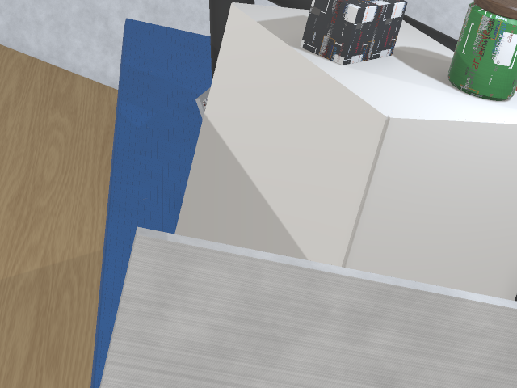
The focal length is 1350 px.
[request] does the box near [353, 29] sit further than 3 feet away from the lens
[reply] yes
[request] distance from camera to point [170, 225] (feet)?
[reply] 7.6
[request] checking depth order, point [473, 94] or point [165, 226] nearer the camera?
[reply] point [473, 94]
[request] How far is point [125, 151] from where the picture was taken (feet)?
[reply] 8.5
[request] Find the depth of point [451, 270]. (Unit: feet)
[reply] 5.6
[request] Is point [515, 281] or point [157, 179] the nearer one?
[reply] point [515, 281]
